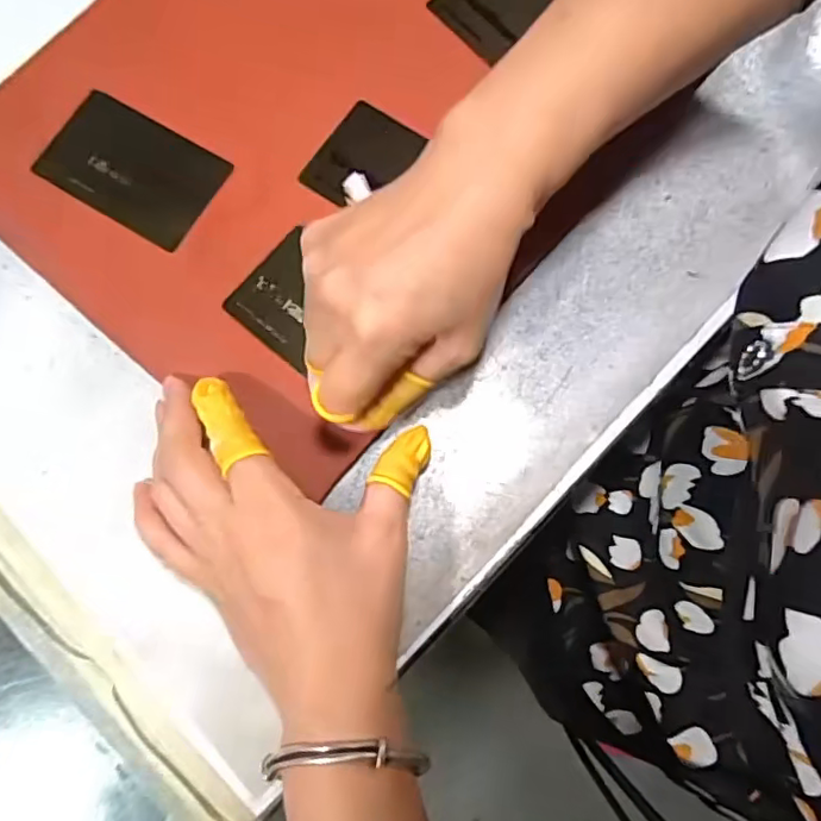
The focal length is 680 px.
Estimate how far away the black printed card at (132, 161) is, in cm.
32.4
